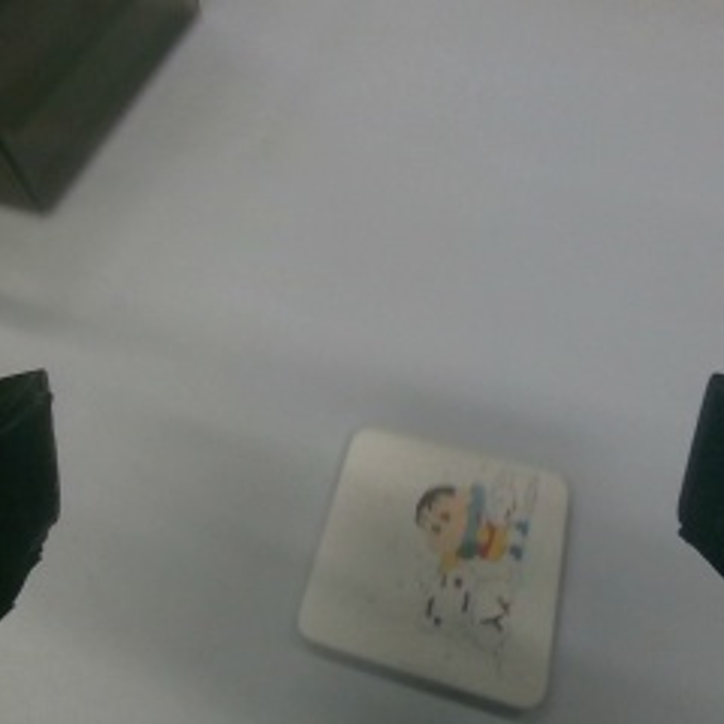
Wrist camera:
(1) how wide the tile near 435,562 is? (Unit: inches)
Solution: 2.3 inches, roughly.
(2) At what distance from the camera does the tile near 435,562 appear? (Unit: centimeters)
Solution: The camera is 16.3 centimeters from the tile near 435,562.
